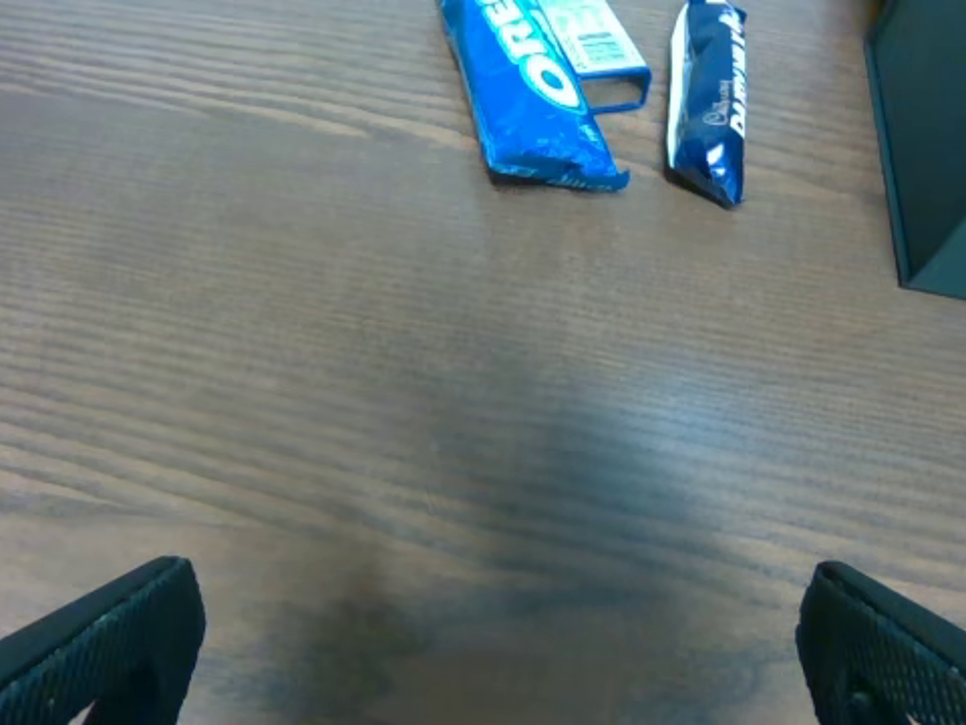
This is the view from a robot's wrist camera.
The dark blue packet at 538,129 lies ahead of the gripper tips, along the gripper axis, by 196 mm.
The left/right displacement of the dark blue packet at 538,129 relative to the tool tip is 17 mm to the right.
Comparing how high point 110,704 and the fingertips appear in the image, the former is lower.
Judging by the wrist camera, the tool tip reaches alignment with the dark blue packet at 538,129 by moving up.
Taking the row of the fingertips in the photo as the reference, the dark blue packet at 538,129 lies above it.
